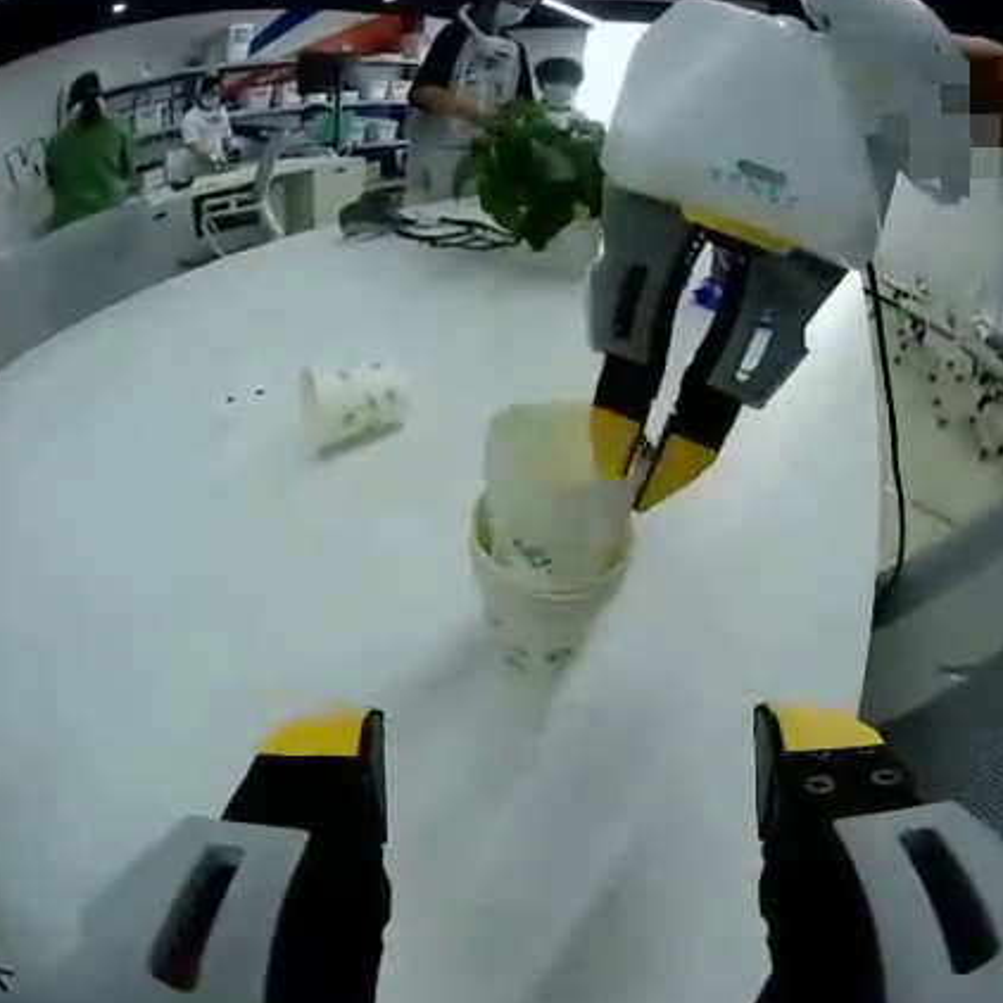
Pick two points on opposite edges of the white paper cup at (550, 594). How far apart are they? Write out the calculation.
Real size ≈ 5.7 cm
Endpoints: (477, 578), (602, 606)
Apparent size = √((602 - 477)² + (606 - 578)²) = 128 px
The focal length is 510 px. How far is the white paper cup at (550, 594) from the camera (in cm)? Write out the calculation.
Depth = focal length × real size / apparent size = 510 × 5.7 / 128 = 22.7 cm
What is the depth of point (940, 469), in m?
2.176
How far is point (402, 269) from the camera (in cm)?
77.5
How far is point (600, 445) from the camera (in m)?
0.197
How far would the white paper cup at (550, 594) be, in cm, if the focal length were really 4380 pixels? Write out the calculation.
Depth = focal length × real size / apparent size = 4380 × 5.7 / 128 = 195.0 cm
